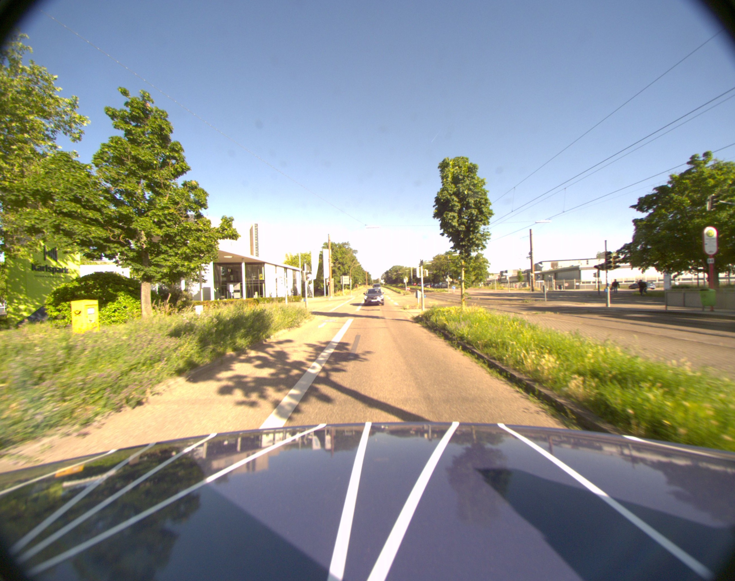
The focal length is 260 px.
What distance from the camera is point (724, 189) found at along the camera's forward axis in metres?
19.3

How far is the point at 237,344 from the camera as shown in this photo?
268 inches

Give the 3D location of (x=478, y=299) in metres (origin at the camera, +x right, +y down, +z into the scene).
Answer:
(11.76, 0.65, 27.69)

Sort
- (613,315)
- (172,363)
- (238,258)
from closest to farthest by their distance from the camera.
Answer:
(172,363) → (613,315) → (238,258)

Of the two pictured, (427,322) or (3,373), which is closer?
(3,373)

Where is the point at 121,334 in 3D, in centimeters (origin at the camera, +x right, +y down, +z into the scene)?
(-582, 96, 608)

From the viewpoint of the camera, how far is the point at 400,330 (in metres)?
10.6

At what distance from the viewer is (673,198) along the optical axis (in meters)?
23.6

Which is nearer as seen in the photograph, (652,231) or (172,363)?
(172,363)

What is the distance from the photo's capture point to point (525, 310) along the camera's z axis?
1602 cm

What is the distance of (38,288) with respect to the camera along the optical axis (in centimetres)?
1718

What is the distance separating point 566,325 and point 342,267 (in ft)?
158

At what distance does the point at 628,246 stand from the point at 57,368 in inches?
1782

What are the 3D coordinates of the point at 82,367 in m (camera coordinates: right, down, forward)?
(-4.14, 1.07, 3.73)

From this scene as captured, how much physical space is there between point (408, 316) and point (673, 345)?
1064 centimetres

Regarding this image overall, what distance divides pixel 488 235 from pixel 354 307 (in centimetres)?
1477

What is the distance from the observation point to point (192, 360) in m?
5.03

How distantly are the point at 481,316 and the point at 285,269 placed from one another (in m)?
58.5

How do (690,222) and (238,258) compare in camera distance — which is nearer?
(690,222)

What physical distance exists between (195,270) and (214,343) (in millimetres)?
8851

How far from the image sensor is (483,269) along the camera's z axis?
7103 centimetres

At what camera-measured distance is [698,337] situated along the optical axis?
7.15 metres

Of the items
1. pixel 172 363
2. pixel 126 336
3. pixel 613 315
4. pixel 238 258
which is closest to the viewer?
pixel 172 363
